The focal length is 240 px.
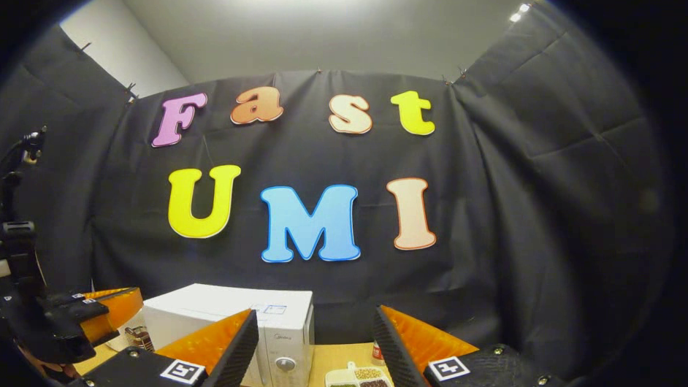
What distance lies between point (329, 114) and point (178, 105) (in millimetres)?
744

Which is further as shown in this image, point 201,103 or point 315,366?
point 201,103

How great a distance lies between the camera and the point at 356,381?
0.378 meters

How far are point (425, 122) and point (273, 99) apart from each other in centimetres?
67.7

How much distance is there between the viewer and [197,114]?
0.867 metres

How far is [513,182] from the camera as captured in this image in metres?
0.717

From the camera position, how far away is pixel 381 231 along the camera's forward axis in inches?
31.60

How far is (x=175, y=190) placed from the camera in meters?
0.740

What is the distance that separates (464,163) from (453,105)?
14.42 inches

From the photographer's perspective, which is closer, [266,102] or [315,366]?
[315,366]

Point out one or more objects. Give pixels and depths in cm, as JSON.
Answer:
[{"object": "microwave", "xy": [224, 307], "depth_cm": 43.7}]

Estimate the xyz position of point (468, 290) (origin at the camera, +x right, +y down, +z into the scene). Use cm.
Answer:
(49.3, 40.0, 73.9)

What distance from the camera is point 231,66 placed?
2.083 meters

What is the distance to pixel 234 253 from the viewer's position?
71.3 centimetres

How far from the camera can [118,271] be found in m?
0.586

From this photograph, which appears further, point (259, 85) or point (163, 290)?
point (259, 85)

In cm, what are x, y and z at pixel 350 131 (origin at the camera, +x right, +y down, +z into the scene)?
(3.0, -28.6, 91.5)

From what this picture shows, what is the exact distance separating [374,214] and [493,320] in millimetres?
709
